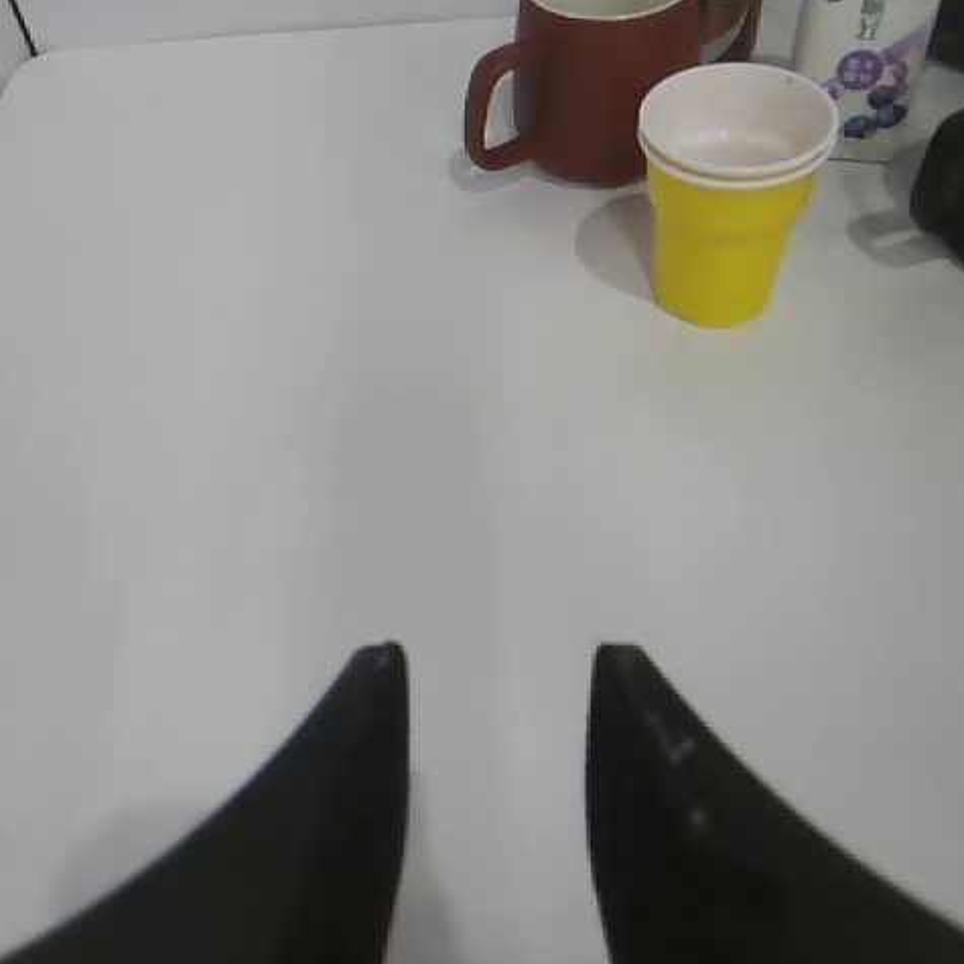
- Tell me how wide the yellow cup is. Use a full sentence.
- The yellow cup has a width of 2.3 in.
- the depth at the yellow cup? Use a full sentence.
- The yellow cup sits 14.2 in from the camera.
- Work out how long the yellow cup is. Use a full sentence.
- Lengthwise, the yellow cup comes in at around 4.0 in.
